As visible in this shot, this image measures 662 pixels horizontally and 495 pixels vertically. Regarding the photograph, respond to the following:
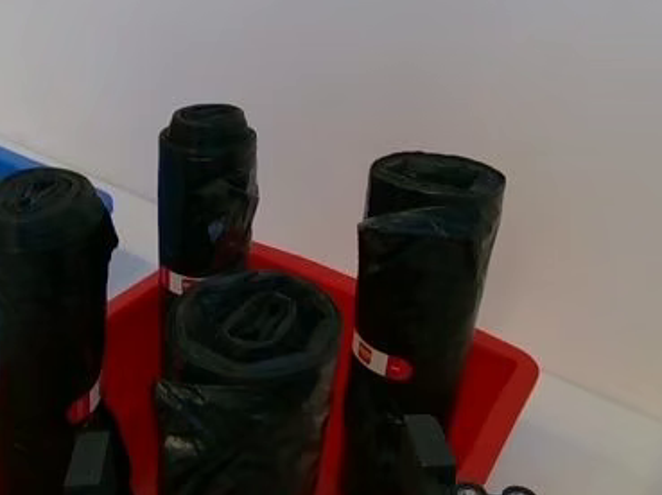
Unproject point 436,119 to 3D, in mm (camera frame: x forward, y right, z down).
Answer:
(402, 58, -72)

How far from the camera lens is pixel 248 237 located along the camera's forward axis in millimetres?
300

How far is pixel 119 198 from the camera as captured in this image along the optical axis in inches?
21.46

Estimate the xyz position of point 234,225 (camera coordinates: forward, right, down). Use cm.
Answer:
(28.4, -3.9, -0.9)

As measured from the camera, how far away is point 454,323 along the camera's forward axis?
0.259 m

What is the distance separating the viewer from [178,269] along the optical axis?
0.969 ft

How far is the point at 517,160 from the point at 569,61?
0.057m

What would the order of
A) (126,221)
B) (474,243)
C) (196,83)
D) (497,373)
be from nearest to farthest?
(474,243) → (497,373) → (196,83) → (126,221)

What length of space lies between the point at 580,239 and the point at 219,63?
0.802ft

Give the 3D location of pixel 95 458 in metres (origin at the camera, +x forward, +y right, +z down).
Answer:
(0.152, -0.052, 0.047)

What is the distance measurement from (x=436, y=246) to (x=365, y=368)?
0.065 meters

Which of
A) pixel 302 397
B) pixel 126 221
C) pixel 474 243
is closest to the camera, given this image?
pixel 302 397

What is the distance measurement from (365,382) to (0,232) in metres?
0.151

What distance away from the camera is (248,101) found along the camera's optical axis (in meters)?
0.459

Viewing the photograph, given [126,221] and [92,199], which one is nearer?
[92,199]

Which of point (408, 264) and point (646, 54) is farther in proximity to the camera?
point (646, 54)

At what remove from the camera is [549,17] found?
35.2 centimetres

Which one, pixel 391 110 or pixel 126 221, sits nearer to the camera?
pixel 391 110

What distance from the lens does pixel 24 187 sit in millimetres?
204

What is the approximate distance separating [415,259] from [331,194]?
0.223 m

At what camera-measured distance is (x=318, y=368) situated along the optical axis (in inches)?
6.25

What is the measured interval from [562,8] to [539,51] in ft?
0.074

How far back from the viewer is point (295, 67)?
1.418 ft
